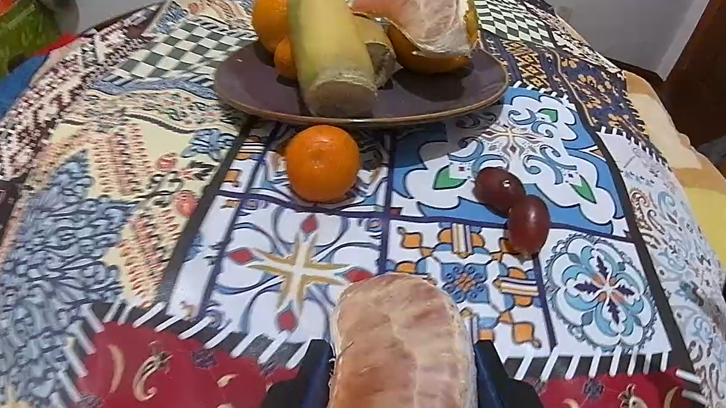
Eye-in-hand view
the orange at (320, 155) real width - 3.2 centimetres
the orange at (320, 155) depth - 14.8 centimetres
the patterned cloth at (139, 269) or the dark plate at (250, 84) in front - the patterned cloth
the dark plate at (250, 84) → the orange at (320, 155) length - 10.2 centimetres
